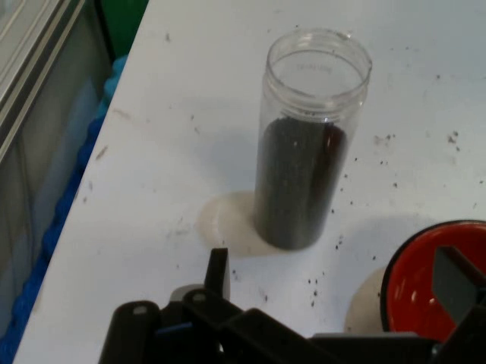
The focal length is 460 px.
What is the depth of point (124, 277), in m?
0.385
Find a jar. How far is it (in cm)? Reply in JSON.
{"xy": [316, 77], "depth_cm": 29.1}
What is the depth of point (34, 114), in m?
0.735
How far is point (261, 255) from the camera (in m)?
0.399
